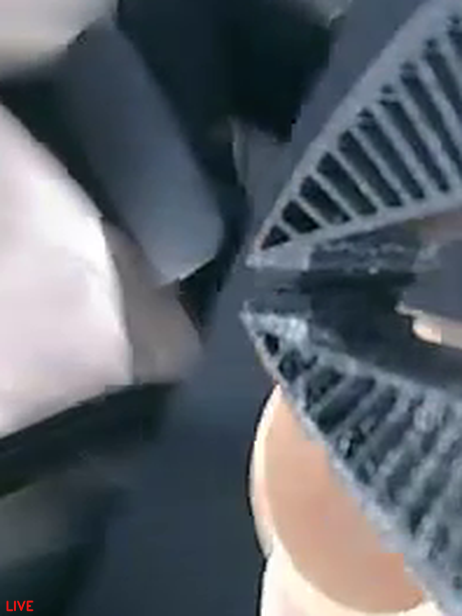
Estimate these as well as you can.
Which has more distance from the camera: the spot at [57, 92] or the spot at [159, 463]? the spot at [57, 92]
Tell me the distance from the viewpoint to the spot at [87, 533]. 23.4 in
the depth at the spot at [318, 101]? 21.0 in
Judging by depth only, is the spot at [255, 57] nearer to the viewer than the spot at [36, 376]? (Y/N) N
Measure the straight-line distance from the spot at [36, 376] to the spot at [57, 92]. 10.1 in
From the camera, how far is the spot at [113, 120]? 28.7 in
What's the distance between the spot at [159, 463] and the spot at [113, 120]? 10.8 in
